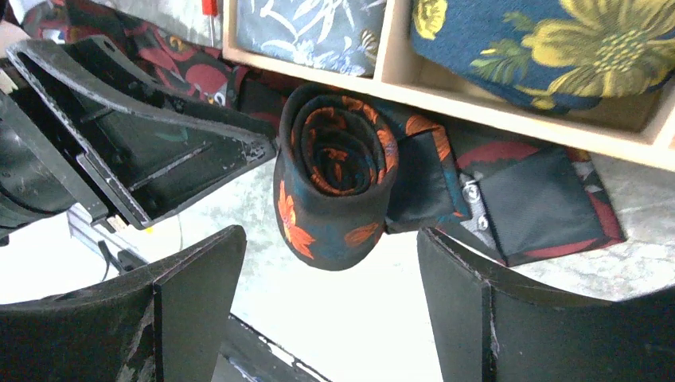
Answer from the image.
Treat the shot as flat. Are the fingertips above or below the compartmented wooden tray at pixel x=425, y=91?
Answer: below
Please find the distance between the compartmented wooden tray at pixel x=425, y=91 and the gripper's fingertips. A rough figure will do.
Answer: about 8 centimeters
